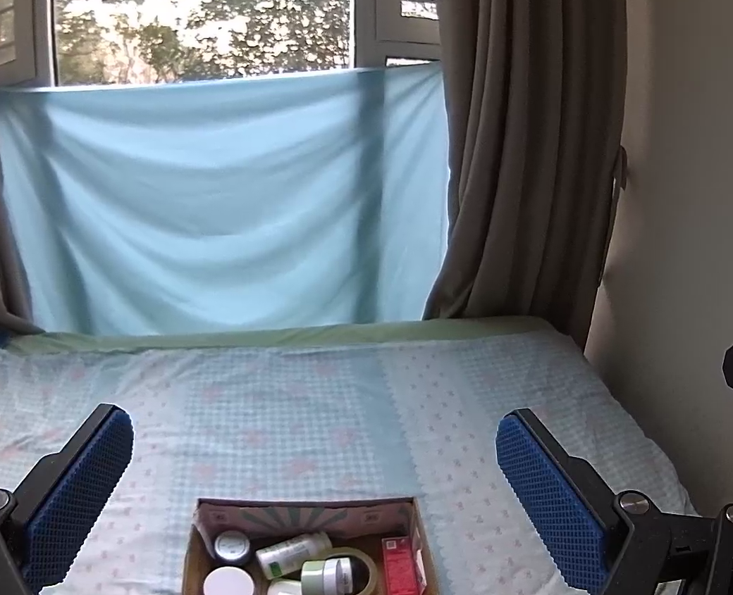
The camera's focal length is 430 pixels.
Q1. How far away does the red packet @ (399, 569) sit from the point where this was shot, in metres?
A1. The camera is 0.522 metres from the red packet @ (399, 569).

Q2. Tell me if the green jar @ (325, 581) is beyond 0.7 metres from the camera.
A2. nope

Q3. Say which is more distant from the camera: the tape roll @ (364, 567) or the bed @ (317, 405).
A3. The more distant is the bed.

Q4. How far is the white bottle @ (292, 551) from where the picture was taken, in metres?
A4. I'd estimate 0.531 metres.

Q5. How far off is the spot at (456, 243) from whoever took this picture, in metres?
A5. 1.064 metres, roughly.

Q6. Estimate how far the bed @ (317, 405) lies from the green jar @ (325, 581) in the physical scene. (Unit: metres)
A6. Roughly 0.434 metres.

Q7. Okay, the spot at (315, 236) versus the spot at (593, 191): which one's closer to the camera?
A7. It's the spot at (593, 191).

